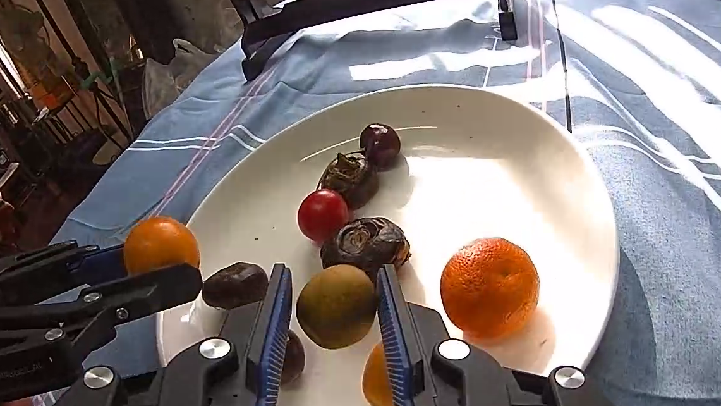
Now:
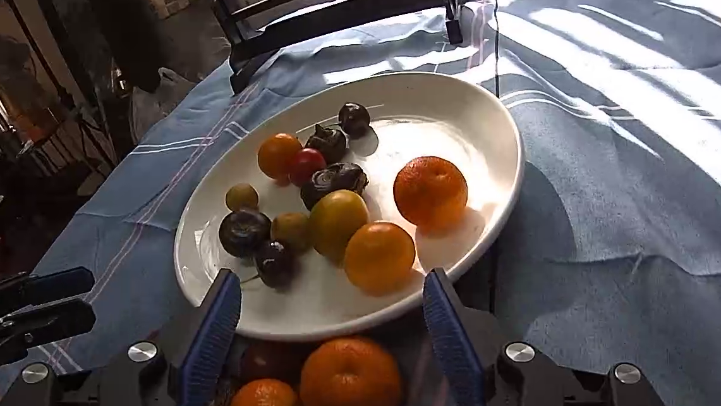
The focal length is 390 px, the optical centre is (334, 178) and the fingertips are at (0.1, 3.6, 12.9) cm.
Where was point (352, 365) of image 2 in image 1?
out of view
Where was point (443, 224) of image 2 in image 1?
[502, 334]
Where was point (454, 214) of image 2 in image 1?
[519, 324]
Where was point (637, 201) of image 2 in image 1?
out of view
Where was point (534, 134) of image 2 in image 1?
[620, 197]
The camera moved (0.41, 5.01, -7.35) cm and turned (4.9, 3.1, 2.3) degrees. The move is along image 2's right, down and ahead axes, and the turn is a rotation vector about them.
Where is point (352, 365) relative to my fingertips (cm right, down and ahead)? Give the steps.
Match in image 1: out of view, so can't triangulate
Depth: about 15.1 cm
Right of the camera: about 0.8 cm
Down from the camera: about 7.9 cm
From the fingertips = (right, down, depth) - fingertips = (0.8, 7.9, 15.1) - (0.1, 3.6, 12.9) = (0.7, 4.3, 2.2) cm
Between the fingers? no
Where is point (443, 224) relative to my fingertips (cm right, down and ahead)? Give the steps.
Match in image 1: (502, 334)
Lens distortion: too large to triangulate
Depth: about 21.6 cm
Right of the camera: about 6.3 cm
Down from the camera: about 2.6 cm
From the fingertips = (right, down, depth) - fingertips = (6.3, 2.6, 21.6) - (0.1, 3.6, 12.9) = (6.2, -1.0, 8.7) cm
Between the fingers? no
